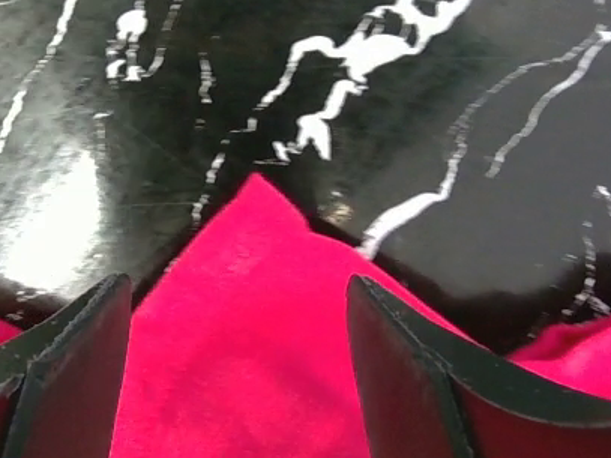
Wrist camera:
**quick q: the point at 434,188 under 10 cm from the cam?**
No

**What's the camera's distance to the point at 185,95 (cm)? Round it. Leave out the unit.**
16

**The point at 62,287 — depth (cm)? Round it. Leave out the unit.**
17

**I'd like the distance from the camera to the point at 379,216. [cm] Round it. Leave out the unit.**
18

